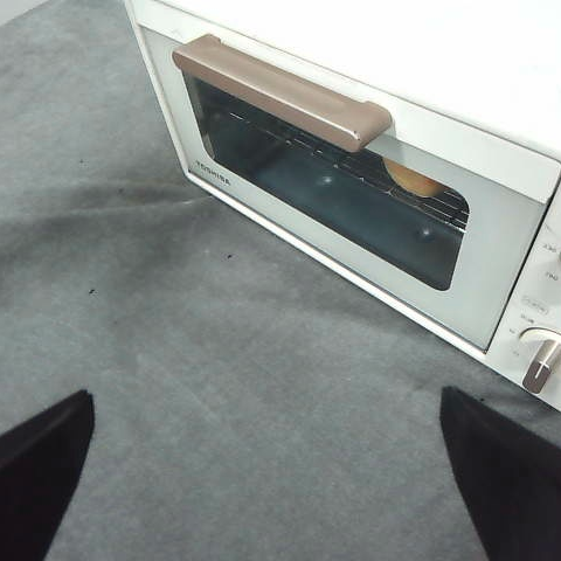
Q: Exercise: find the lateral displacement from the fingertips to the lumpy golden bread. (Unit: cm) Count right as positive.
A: 8.7
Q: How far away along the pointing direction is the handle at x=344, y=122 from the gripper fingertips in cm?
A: 15.9
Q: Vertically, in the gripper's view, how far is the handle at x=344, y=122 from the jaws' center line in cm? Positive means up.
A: 5.1
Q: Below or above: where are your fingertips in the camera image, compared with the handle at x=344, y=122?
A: below
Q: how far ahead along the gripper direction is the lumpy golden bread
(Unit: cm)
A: 19.1
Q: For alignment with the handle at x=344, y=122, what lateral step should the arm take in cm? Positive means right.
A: 3.7
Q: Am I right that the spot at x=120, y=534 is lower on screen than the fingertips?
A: yes
